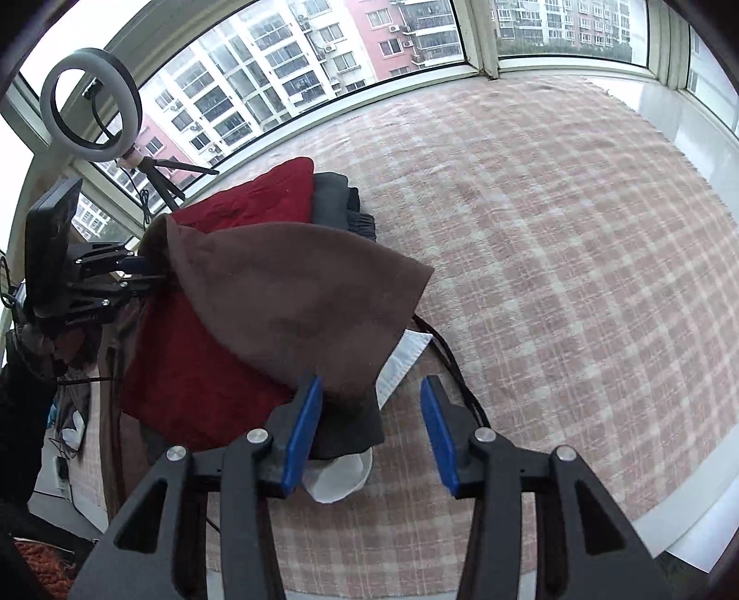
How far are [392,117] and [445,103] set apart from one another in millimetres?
91

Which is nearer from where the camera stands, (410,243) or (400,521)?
(400,521)

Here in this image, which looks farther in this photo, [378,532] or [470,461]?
[378,532]

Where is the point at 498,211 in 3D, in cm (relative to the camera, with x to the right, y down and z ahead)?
(12.6, -9.5, 24.8)

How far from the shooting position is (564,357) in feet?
0.58

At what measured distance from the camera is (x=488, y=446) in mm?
69

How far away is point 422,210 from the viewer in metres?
0.28

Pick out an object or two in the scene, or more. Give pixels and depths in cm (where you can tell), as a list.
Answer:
- tripod [90, 93]
- brown garment [287, 295]: 15.7 cm
- pink plaid blanket [554, 240]: 21.7 cm

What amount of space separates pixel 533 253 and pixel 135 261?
37.7 cm

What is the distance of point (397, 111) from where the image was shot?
0.39 metres

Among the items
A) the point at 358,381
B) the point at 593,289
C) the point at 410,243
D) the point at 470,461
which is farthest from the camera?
the point at 410,243

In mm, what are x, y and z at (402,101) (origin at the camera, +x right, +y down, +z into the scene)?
(59, -368, 407)

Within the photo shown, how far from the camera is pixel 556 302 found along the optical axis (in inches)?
7.68

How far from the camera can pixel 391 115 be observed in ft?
1.29

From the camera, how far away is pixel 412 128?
35.7 centimetres

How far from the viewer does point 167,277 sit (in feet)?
0.75

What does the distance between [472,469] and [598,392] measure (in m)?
0.17

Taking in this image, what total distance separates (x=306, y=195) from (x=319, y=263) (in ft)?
0.25
